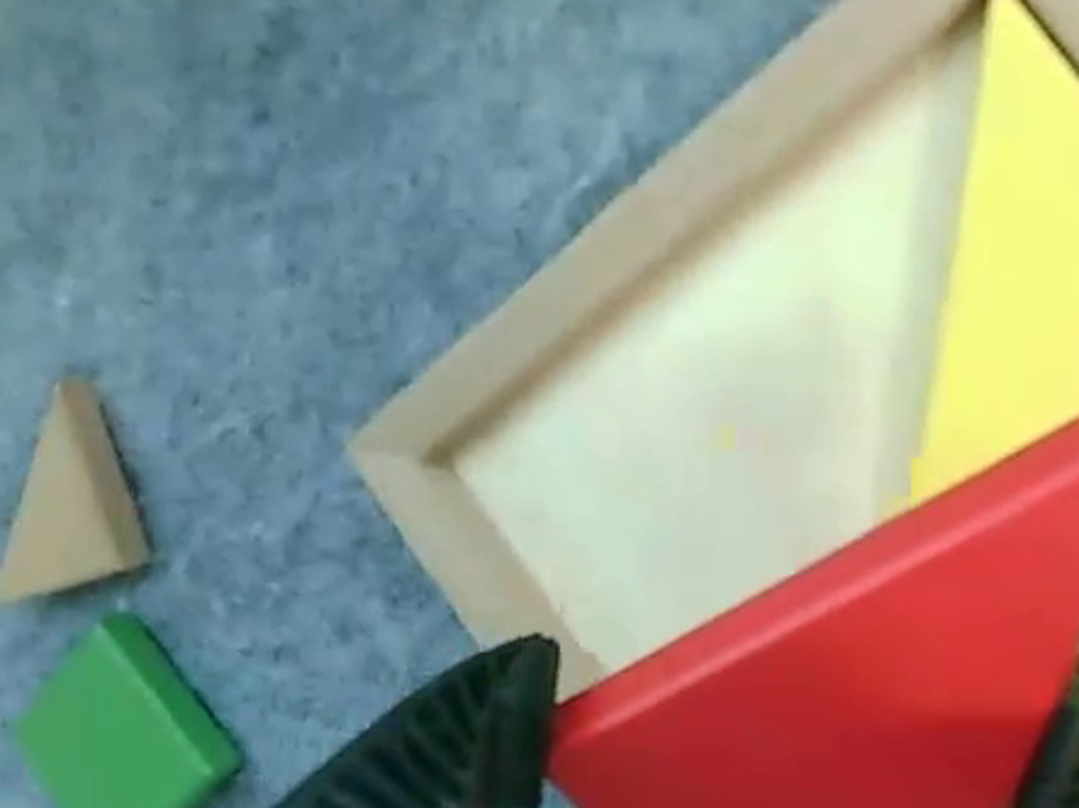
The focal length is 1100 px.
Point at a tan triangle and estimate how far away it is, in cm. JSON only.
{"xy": [79, 531], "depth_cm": 18.9}
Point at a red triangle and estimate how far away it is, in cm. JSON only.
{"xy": [809, 762], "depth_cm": 10.8}
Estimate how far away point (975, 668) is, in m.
0.103
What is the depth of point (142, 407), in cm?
19.2
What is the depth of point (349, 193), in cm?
17.1
